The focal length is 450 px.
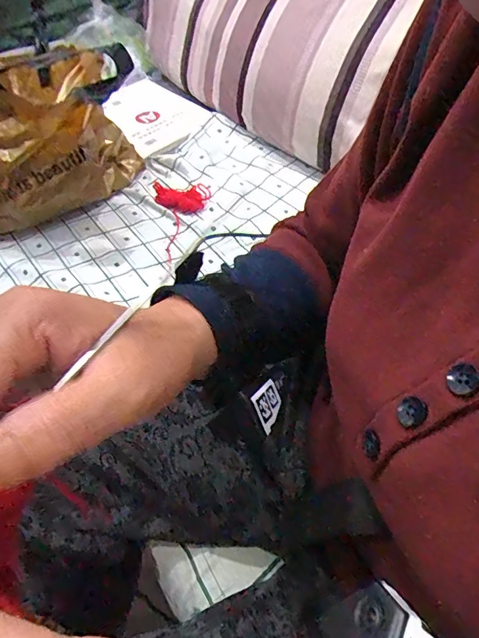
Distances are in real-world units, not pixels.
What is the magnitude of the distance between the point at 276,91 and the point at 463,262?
1.936ft

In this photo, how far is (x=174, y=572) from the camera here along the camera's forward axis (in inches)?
16.96

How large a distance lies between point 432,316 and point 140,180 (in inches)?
23.04

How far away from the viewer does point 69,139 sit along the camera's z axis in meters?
0.583

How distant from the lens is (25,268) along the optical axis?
59.1 centimetres

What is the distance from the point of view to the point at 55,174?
578 millimetres

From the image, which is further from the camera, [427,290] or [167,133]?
[167,133]

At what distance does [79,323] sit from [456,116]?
6.96 inches

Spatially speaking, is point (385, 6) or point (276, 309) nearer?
point (276, 309)

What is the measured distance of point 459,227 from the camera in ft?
0.617

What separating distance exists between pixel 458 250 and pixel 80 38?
2.881 ft

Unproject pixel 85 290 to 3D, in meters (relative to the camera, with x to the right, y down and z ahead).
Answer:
(-0.194, -0.036, 0.570)

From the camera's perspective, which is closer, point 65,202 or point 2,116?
point 2,116

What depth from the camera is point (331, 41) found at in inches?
24.19

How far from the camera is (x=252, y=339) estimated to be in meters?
0.295

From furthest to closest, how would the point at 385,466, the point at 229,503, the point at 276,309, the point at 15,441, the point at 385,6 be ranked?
the point at 385,6 > the point at 229,503 > the point at 276,309 > the point at 385,466 > the point at 15,441

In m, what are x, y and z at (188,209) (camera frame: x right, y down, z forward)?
(-0.074, -0.158, 0.652)

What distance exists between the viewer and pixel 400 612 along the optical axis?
0.149 metres

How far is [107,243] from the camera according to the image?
2.014ft

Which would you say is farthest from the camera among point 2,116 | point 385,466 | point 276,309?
point 2,116

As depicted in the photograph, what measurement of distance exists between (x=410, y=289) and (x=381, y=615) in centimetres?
12.7

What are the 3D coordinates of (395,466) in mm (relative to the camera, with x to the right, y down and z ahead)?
(64, 60, 185)

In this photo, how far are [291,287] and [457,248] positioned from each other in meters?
0.136
